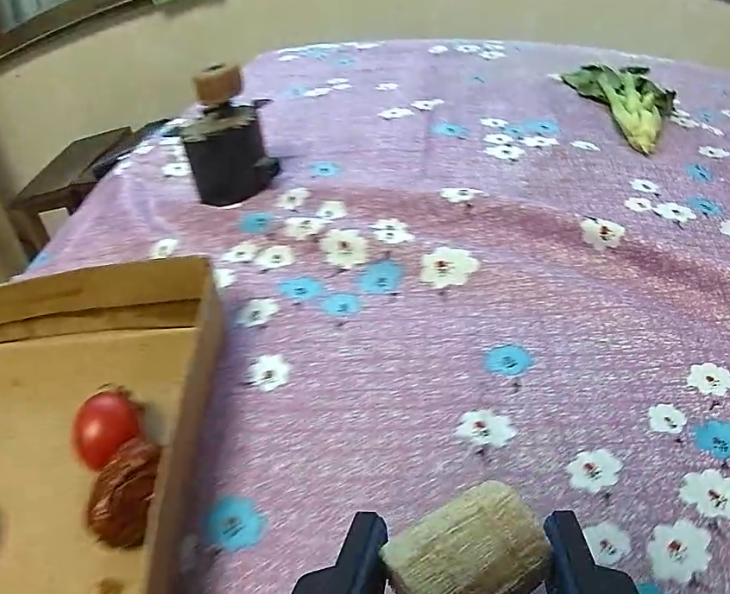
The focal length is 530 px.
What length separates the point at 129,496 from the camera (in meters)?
0.166

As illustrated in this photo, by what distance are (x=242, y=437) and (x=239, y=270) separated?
0.358 ft

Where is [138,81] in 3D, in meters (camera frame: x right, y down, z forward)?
(-0.686, -0.652, 1.391)

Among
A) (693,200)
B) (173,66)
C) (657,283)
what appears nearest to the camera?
(657,283)

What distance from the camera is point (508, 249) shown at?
0.272 m

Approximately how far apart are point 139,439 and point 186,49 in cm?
141.9

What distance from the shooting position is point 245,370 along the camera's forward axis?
235mm

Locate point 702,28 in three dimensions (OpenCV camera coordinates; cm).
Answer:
(75.7, -69.7, 98.1)

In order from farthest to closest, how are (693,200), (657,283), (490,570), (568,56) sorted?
1. (568,56)
2. (693,200)
3. (657,283)
4. (490,570)

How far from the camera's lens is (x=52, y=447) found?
0.207m

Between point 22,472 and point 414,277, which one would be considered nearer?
point 22,472

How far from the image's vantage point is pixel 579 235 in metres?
0.258

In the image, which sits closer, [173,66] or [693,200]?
[693,200]

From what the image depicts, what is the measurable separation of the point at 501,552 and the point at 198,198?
0.334 metres

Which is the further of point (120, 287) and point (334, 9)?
point (334, 9)

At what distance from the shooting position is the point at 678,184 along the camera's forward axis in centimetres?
31.8

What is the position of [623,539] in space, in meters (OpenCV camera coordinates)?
(0.085, 0.079, 0.149)

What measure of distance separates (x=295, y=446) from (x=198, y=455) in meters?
0.042

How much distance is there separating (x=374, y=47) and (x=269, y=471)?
57.7 centimetres

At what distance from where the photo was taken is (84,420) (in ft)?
0.612

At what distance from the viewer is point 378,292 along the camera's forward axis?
0.263 meters

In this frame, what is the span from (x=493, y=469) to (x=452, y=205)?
16.0 centimetres

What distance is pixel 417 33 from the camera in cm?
119.4
